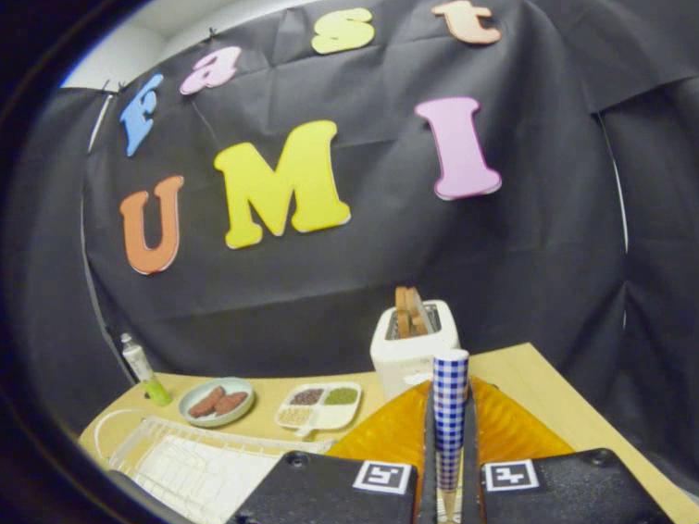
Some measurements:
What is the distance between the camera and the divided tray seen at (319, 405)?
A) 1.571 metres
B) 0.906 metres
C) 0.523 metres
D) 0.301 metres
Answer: C)
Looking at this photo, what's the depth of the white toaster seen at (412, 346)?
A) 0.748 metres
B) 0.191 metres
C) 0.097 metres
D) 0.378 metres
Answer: D)
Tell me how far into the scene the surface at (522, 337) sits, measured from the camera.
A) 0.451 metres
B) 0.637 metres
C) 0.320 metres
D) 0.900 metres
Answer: B)
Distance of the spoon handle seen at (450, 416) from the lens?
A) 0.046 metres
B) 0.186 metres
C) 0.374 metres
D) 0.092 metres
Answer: D)
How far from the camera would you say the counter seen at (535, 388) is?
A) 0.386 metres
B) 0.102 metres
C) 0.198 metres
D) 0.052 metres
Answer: A)
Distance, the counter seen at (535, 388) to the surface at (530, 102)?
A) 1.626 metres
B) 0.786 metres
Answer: B)
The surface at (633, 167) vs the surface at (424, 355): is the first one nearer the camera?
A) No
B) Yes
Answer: A)
